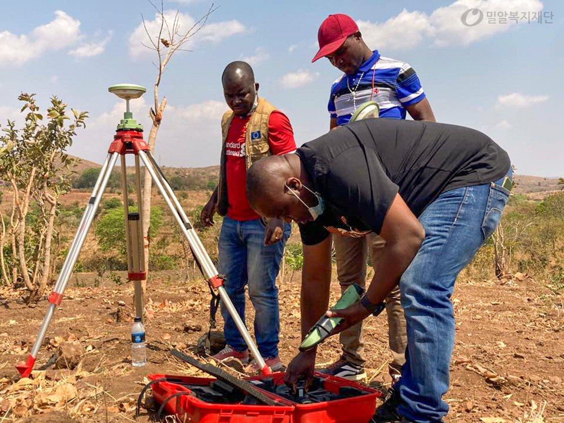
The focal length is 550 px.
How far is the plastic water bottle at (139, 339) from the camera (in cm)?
352.0
